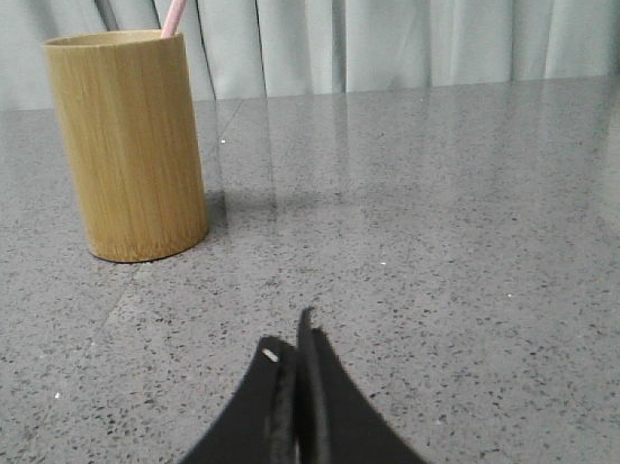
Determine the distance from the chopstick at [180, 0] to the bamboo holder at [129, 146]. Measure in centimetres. They're about 9 centimetres apart.
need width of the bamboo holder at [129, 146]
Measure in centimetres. I'd say 8 centimetres.
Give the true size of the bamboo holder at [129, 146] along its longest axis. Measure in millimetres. It's about 149 millimetres long.
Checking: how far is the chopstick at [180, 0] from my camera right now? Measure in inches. Looks like 12 inches.
